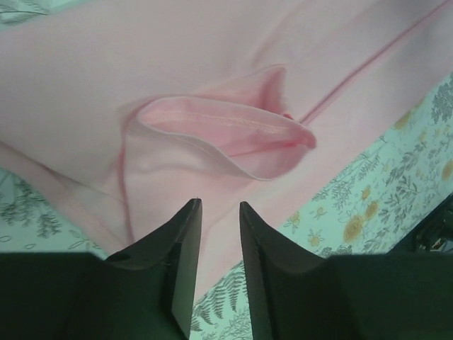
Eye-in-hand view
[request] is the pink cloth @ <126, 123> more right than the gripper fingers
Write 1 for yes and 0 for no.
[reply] 0
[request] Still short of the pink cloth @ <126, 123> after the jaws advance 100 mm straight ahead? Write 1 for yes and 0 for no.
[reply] 0
